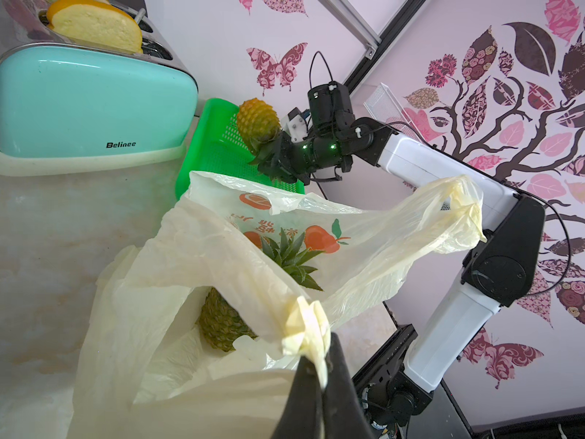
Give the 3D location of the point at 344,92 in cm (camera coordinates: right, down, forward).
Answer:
(9.2, -20.5, 40.9)

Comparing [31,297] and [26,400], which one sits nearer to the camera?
[26,400]

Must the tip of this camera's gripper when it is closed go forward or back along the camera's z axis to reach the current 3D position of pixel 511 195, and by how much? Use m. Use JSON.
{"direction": "forward", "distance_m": 0.184}

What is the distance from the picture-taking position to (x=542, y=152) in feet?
1.66

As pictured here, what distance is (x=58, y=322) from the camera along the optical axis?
0.33m

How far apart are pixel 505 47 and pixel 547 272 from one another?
0.52 metres

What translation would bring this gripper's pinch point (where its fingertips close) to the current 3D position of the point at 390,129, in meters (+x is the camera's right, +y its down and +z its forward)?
(0.136, -0.172, 0.251)

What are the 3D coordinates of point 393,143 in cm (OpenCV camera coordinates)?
(15.1, -10.6, 34.7)

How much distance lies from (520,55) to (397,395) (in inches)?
29.62

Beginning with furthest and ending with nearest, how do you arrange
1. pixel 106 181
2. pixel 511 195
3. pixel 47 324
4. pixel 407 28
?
pixel 407 28 > pixel 106 181 > pixel 47 324 > pixel 511 195

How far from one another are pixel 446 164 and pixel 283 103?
63.0cm

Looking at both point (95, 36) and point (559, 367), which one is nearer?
point (95, 36)

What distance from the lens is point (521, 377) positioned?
0.56 meters

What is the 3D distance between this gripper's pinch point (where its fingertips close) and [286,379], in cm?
7.8

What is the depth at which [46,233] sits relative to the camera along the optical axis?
367mm

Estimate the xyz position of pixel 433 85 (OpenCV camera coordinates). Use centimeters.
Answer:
(41.4, -36.6, 66.5)

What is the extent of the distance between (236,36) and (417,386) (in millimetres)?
778

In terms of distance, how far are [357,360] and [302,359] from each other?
0.56 meters

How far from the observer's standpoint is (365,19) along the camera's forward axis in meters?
0.68

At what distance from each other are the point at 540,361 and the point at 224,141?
934 mm

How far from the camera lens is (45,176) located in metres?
0.40

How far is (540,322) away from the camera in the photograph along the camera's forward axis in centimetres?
52.7

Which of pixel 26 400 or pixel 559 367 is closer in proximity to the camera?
pixel 26 400

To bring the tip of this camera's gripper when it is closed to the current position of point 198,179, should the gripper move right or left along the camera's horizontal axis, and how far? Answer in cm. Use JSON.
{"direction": "left", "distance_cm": 8.6}

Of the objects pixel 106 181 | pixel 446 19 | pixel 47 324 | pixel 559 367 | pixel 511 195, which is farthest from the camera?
pixel 446 19

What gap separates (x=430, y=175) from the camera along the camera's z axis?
336 mm

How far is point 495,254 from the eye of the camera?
28.3 centimetres
